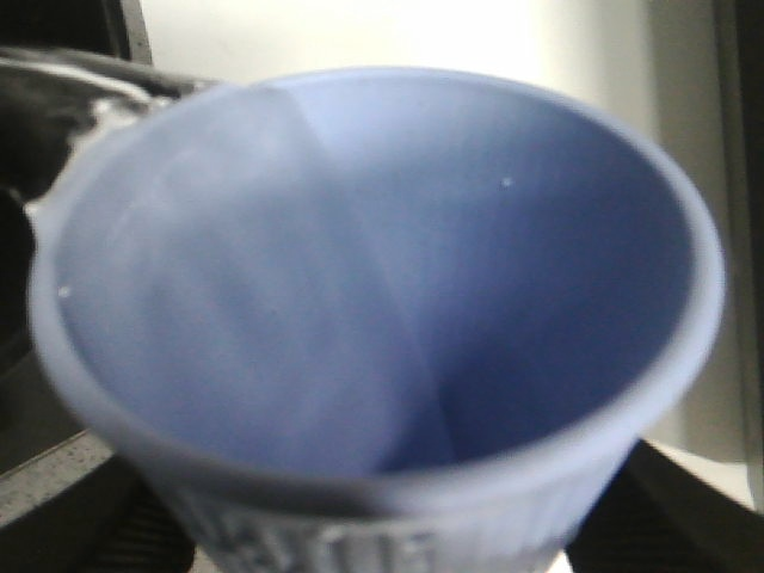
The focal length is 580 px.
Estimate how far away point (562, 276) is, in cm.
11.2
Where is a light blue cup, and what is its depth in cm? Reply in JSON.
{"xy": [540, 244], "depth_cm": 11.5}
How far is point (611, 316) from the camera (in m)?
0.10
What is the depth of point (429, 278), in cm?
13.7
